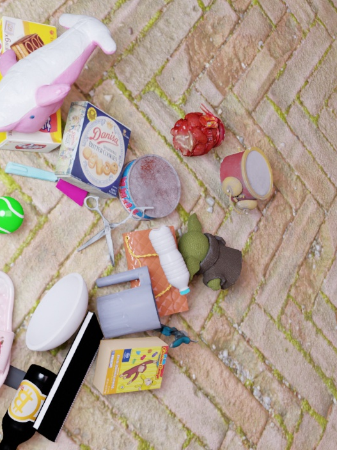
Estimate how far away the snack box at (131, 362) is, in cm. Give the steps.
Edges: (95, 364), (165, 364)
Real size across the view ≈ 13.0 cm
Size in pixels = 165 − 95 = 70 px
Focal length ≈ 590 px
Distance from the camera = focal length × real size / size in pixels = 590 × 13.0 / 70 = 109.6 cm
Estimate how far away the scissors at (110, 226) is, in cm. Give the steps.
Edges: (85, 197), (152, 209)
Real size across the view ≈ 13.0 cm
Size in pixels = √((152 − 85)² + (209 − 197)²) = 68 px
Distance from the camera = focal length × real size / size in pixels = 590 × 13.0 / 68 = 112.8 cm
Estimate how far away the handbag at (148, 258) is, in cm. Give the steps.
Edges: (130, 232), (173, 313)
Real size across the view ≈ 18.4 cm
Size in pixels = √((173 − 130)² + (313 − 232)²) = 92 px
Distance from the camera = focal length × real size / size in pixels = 590 × 18.4 / 92 = 118.0 cm
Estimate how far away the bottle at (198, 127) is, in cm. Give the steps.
Edges: (174, 147), (220, 119)
Real size across the view ≈ 11.4 cm
Size in pixels = √((220 − 174)² + (147 − 119)²) = 54 px
Distance from the camera = focal length × real size / size in pixels = 590 × 11.4 / 54 = 124.6 cm
